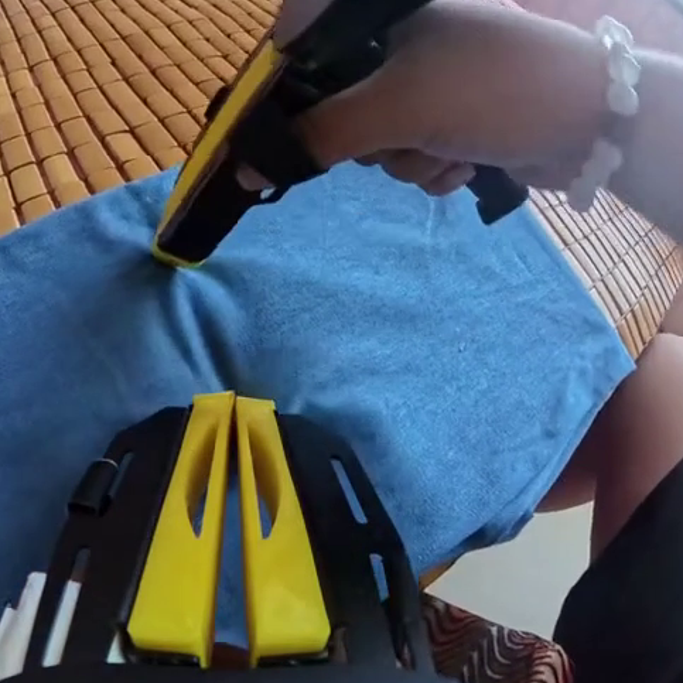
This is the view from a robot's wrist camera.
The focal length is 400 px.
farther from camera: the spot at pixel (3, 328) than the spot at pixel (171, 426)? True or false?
true
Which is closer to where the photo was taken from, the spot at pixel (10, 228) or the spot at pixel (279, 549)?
spot at pixel (279, 549)
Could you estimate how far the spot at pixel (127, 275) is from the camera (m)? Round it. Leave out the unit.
0.17
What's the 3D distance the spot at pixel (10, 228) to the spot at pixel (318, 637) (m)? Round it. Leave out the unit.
0.25
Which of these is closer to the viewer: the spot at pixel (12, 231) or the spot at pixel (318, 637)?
spot at pixel (318, 637)
